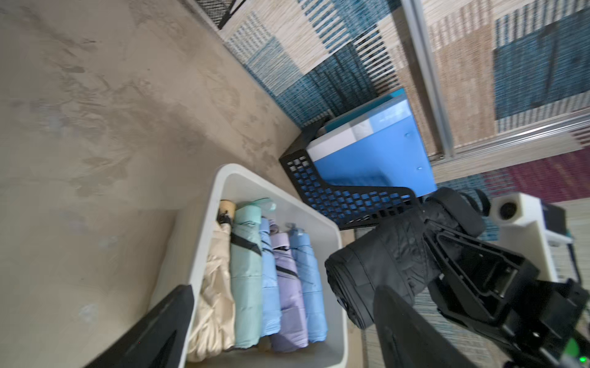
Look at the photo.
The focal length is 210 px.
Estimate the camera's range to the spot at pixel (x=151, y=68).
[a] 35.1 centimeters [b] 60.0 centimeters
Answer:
a
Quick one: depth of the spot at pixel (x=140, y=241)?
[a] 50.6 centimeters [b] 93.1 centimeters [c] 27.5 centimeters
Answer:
c
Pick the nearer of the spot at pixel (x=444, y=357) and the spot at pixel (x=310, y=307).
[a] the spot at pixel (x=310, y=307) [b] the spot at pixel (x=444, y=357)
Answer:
b
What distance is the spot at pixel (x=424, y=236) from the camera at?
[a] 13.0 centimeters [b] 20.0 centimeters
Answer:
b
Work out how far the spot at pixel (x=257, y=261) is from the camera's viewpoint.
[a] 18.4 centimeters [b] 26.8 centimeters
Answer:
b
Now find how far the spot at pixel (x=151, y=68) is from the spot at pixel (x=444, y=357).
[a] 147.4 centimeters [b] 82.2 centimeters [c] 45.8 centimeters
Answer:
c
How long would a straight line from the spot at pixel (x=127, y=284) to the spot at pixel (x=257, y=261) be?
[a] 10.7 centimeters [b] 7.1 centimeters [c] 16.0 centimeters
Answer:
c
